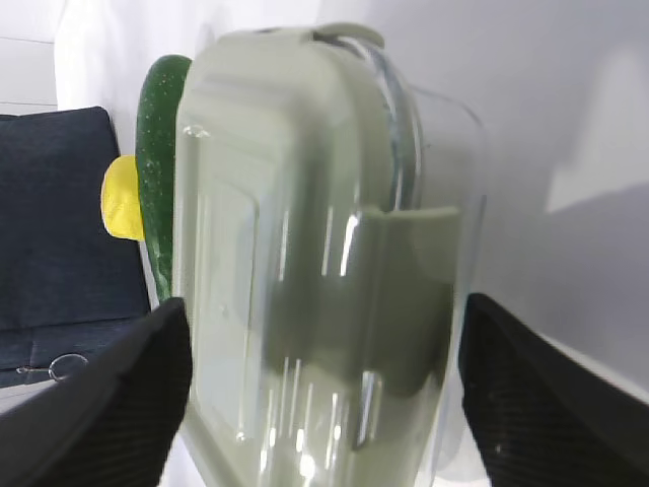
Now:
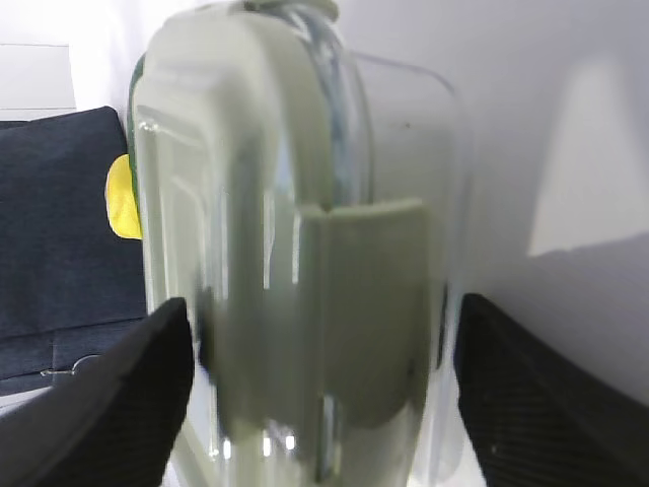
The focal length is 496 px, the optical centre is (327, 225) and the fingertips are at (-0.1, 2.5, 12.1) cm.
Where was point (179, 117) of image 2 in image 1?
[234, 125]
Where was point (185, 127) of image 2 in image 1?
[239, 135]
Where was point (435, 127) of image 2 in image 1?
[453, 148]
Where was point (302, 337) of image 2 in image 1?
[356, 313]
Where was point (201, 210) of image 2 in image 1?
[251, 210]
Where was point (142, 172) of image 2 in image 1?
[181, 174]
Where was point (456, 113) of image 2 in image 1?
[480, 138]
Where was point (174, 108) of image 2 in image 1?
[229, 117]
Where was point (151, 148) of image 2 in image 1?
[193, 152]
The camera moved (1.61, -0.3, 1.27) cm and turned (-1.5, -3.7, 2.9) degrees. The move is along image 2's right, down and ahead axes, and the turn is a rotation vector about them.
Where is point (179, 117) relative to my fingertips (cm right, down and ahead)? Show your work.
Match in image 1: (234, 125)
Lens distortion: small
With the camera's turn undone = (234, 125) rotated by (1.5, 3.7, -2.9) degrees = (261, 117)
Parallax in x = 261 − 179 = 82 px
Pixels from centre = 261 − 327 = -66 px
Depth = (focal length × move right − pixels from centre × move ahead) / parallax = (496 × 1.61 − (-66) × 1.27) / 82 = (798.56 − (-83.82)) / 82 = 882.38 / 82 = 10.8 cm
Right of the camera = (x − centre x) × depth / focal length = (179 − 327) × 10.8 / 496 = -3.2 cm
Down from the camera = (y − centre y) × depth / focal length = (117 − 225) × 10.8 / 496 = -2.4 cm
Offset = (right, down, depth) − fingertips = (-3.2, -2.4, 10.8) − (-0.1, 2.5, 12.1) = (-3.1, -4.9, -1.3) cm
Is that point where the fingertips would close? no
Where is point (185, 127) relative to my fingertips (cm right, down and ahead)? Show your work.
Match in image 1: (239, 135)
Lens distortion: small
With the camera's turn undone = (239, 135) rotated by (1.5, 3.7, -2.9) degrees = (267, 126)
Parallax in x = 267 − 185 = 82 px
Pixels from centre = 267 − 327 = -60 px
Depth = (focal length × move right − pixels from centre × move ahead) / parallax = (496 × 1.61 − (-60) × 1.27) / 82 = (798.56 − (-76.2)) / 82 = 874.76 / 82 = 10.7 cm
Right of the camera = (x − centre x) × depth / focal length = (185 − 327) × 10.7 / 496 = -3.1 cm
Down from the camera = (y − centre y) × depth / focal length = (127 − 225) × 10.7 / 496 = -2.1 cm
Offset = (right, down, depth) − fingertips = (-3.1, -2.1, 10.7) − (-0.1, 2.5, 12.1) = (-3.0, -4.6, -1.4) cm
Is that point where the fingertips would close? no
